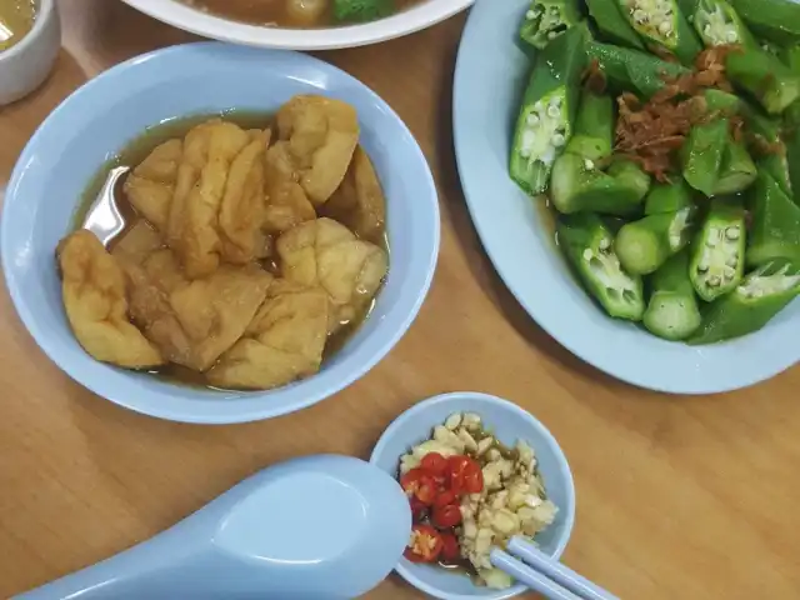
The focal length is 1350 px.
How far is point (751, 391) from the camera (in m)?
0.472
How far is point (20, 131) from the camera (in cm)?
44.9
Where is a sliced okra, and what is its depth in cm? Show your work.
Location: (719, 250)
Edges: (709, 301), (730, 198)
Size in pixels = √((730 − 709)² + (301 − 198)²) = 105 px
Real size ≈ 3.7 cm
Distance from the camera = focal length × real size / size in pixels = 1350 × 3.7 / 105 = 47.6 cm
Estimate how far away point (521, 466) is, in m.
0.446
